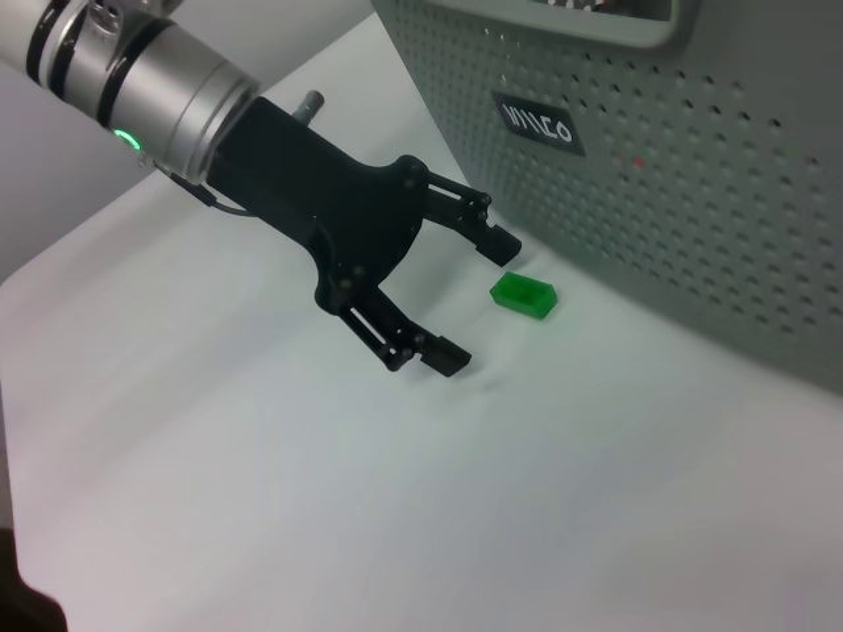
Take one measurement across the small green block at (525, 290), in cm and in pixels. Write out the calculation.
Physical size: about 1.8 cm
Opposite edges: (519, 311), (530, 278)
Apparent size = sqrt((530 - 519)^2 + (311 - 278)^2) = 35 px
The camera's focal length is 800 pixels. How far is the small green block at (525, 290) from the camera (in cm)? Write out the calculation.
Distance from the camera = focal length * physical size / apparent size = 800 * 1.8 / 35 = 41.1 cm
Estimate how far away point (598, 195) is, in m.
0.32
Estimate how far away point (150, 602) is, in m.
0.38
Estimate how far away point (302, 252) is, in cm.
52.7
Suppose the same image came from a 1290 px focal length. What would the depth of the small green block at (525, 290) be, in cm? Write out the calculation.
Distance from the camera = focal length * physical size / apparent size = 1290 * 1.8 / 35 = 66.3 cm
